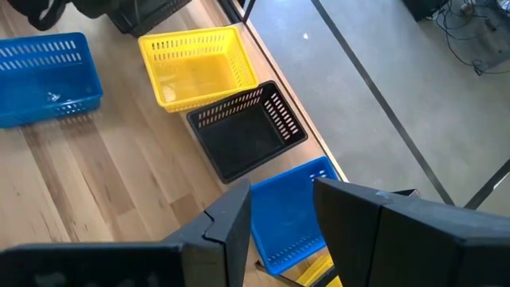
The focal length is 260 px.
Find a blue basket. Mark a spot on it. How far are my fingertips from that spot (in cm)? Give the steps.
Where the fingertips would meet: at (286, 188), depth ≈ 10.9 cm
Blue basket: at (50, 86), depth ≈ 39.8 cm
Forward = object depth - fingertip depth = 39.8 - 10.9 = 28.9 cm
Right of the fingertips ≈ -33.8 cm
Down from the fingertips ≈ -10.8 cm
Distance = √(forward² + right² + down²) = √(28.9² + (-33.8)² + (-10.8)²) = 45.8 cm
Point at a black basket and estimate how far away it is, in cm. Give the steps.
Position in the image: (247, 127)
Edge pixels: (205, 150), (287, 104)
Size in the image = √((287 - 205)² + (150 - 104)²) = 94 px
Physical size ≈ 15.9 cm
Depth = focal length × physical size / size in the image = 260 × 15.9 / 94 = 44.0 cm
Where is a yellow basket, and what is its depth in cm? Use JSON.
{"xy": [199, 66], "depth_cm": 48.9}
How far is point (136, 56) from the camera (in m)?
0.458
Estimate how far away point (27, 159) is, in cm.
35.8
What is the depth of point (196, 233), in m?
0.061
